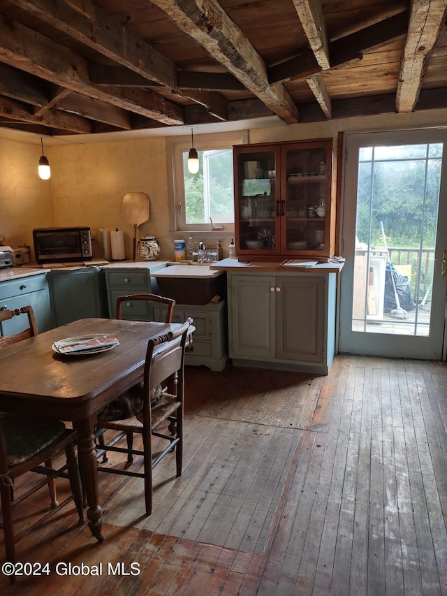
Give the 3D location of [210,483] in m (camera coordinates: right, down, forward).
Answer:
(-0.07, 0.97, 2.22)

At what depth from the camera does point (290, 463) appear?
238cm

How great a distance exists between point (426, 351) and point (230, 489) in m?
2.46

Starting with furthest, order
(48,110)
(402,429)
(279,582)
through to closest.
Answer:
(48,110) > (402,429) > (279,582)

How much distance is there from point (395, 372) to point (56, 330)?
8.86 ft

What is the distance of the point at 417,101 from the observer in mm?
3297

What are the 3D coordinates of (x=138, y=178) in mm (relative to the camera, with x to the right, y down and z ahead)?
(-886, -1246, 4457)

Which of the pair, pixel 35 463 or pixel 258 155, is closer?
pixel 35 463

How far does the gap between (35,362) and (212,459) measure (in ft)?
3.72

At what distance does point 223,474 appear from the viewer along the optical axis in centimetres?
229

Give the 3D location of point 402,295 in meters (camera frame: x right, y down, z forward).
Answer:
(1.59, -0.02, 3.79)

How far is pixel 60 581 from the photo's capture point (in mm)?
1668

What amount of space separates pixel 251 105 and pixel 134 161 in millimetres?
1532

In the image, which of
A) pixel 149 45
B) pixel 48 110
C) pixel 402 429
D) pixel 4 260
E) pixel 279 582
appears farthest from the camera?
pixel 4 260

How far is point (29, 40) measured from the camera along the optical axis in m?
2.07

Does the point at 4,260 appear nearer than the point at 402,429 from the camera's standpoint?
No

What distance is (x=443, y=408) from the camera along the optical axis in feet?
9.69

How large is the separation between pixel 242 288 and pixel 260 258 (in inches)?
14.4

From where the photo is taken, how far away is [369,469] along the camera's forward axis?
230cm

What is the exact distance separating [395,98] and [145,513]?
3235 mm

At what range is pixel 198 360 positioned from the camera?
3.80 metres

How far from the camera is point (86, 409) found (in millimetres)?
1615
